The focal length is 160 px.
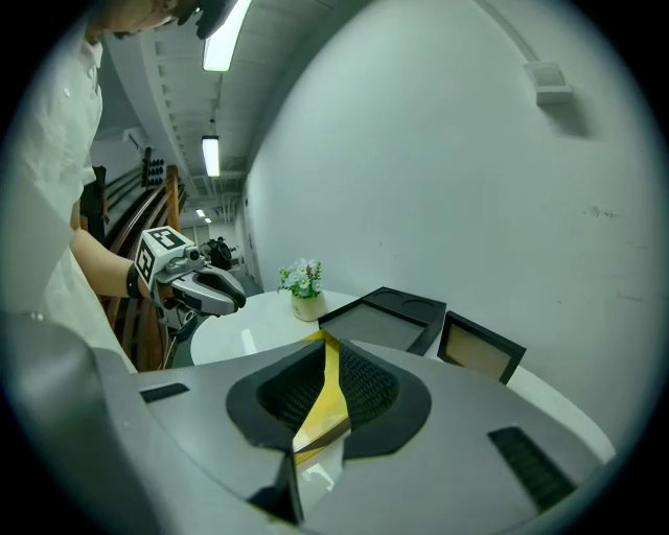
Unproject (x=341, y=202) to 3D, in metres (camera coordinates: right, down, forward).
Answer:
(0.022, -0.265, 0.623)

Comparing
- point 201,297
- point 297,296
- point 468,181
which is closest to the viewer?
point 201,297

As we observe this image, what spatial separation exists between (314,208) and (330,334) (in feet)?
2.192

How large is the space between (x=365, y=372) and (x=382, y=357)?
13 mm

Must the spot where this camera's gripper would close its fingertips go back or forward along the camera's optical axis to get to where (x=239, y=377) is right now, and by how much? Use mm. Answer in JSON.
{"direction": "back", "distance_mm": 60}

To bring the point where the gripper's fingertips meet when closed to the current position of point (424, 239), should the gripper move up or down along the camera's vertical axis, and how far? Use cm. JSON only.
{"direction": "up", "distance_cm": 12.4}

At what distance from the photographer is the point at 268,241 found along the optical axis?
169.5 cm

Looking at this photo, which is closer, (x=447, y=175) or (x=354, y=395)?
(x=354, y=395)

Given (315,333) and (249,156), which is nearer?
(315,333)

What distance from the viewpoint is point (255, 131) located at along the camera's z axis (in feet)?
5.207

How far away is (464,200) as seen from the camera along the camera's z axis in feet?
0.930

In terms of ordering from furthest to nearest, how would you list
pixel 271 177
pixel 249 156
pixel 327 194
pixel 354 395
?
pixel 249 156
pixel 271 177
pixel 327 194
pixel 354 395

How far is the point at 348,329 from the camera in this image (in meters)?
0.327

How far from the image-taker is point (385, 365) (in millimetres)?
73

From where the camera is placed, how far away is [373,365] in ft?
0.250

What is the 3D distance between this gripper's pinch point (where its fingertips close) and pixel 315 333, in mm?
260

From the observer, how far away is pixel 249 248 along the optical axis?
291.6 centimetres

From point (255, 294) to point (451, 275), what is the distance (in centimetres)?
302.5

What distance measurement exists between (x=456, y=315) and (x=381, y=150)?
49.4 centimetres

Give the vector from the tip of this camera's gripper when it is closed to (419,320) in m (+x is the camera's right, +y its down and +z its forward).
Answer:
(0.183, 0.061, 0.193)

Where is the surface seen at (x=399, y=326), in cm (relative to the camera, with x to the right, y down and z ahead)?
(13.6, 12.9, 31.1)

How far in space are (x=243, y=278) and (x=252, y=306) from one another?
385.3 cm

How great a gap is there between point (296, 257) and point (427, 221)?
913 millimetres

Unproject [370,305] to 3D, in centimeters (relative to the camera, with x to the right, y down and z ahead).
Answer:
(9.2, 10.5, 40.7)

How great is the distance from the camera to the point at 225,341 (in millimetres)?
371

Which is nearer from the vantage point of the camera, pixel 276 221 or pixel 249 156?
pixel 276 221

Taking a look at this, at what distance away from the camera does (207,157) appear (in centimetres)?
141.6
